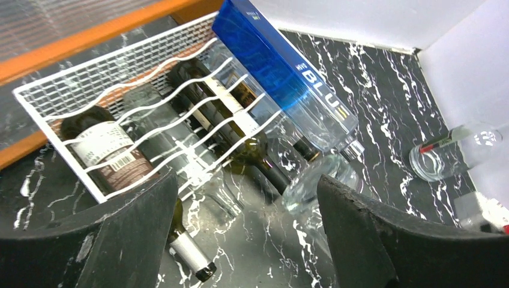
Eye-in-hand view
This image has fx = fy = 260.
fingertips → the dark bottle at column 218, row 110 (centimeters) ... 28.8
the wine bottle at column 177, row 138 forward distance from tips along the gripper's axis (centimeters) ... 18.5
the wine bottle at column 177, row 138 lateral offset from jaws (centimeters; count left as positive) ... 11.0
